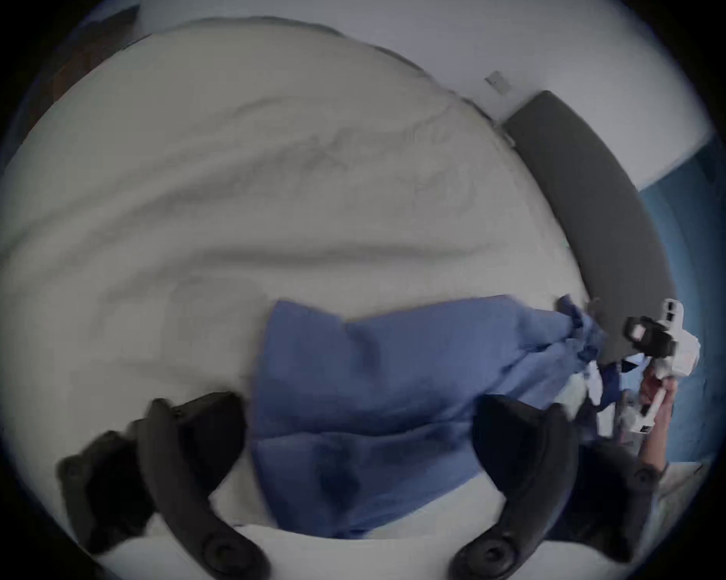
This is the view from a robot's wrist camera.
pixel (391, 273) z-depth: 12.4 cm
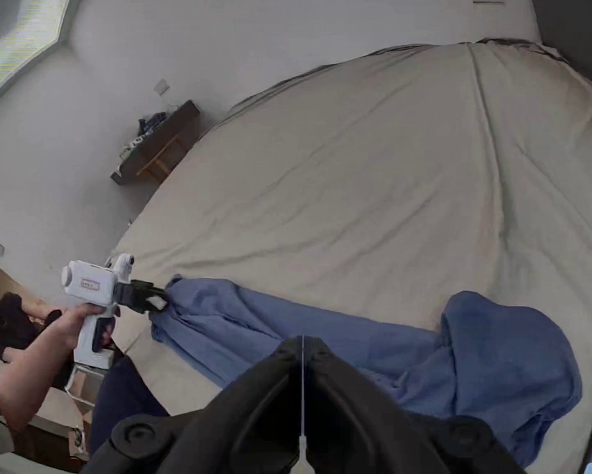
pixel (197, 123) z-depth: 169.0 cm
